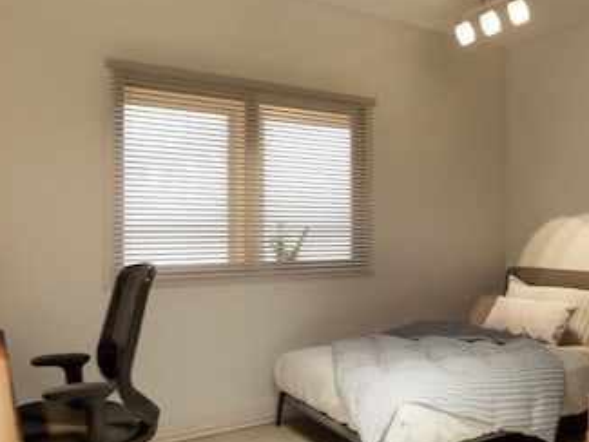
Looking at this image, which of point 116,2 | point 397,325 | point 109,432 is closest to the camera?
point 109,432

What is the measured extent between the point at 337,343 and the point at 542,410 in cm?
124

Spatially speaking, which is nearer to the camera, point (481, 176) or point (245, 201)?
point (245, 201)

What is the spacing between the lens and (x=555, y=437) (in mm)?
3100

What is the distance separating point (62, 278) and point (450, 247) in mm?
2702

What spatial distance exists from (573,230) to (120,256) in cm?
311

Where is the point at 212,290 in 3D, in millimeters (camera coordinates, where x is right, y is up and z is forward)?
(-477, -427, 3706)

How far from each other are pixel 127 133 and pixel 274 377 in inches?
68.1

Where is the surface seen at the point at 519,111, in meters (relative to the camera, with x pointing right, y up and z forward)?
(1.86, 0.91, 4.64)

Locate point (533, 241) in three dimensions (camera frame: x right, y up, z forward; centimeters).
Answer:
(192, -17, 447)

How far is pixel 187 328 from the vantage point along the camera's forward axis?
364cm

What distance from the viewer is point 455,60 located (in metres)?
4.55

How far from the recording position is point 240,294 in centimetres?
378

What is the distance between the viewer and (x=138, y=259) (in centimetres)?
355

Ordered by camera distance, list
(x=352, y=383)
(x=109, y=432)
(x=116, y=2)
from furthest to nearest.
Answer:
(x=116, y=2) > (x=352, y=383) > (x=109, y=432)

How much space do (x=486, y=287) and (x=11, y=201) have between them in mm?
3374

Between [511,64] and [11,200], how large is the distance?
3.74 metres

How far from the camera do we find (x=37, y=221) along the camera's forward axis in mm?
3341

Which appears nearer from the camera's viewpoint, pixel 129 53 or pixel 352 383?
pixel 352 383

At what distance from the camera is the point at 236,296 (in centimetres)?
377

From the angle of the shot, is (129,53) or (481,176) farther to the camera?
(481,176)

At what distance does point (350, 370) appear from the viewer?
9.74 feet

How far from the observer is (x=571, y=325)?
144 inches
